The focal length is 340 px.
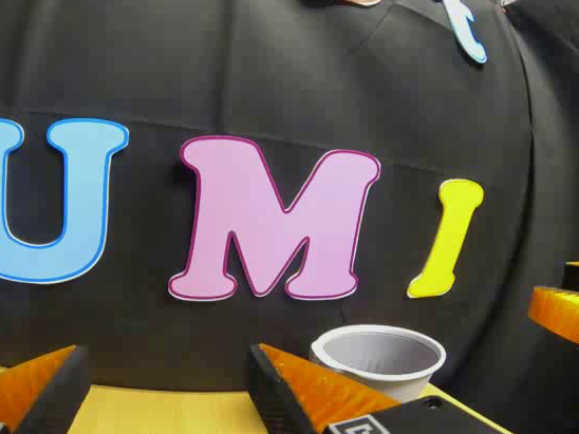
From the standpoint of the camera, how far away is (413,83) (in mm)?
567

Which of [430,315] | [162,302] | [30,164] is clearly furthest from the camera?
[430,315]

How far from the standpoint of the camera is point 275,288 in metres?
0.556

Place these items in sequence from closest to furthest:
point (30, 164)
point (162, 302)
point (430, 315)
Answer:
point (30, 164), point (162, 302), point (430, 315)

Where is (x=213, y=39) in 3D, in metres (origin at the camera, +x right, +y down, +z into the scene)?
(-0.091, -0.296, 0.428)

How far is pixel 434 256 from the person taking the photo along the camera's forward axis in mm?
654

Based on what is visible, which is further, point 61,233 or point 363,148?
point 363,148

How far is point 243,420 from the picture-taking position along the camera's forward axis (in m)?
0.578

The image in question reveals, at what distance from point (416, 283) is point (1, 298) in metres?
0.761

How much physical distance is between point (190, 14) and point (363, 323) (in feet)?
2.201

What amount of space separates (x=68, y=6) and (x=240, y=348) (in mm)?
715

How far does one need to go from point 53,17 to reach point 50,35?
0.124ft

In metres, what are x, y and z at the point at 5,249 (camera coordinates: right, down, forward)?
(-0.407, 0.065, 0.366)

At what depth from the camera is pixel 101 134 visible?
392mm

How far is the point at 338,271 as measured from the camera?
584mm

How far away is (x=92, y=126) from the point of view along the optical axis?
1.259 ft

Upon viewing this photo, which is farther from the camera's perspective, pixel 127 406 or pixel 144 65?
pixel 127 406

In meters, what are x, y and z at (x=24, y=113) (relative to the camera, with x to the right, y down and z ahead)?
(-0.355, -0.167, 0.340)

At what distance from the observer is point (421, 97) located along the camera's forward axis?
22.79 inches

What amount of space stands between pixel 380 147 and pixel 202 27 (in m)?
0.360

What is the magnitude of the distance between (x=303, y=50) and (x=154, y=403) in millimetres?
794

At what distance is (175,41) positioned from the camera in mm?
407

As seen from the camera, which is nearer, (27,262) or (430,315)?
(27,262)
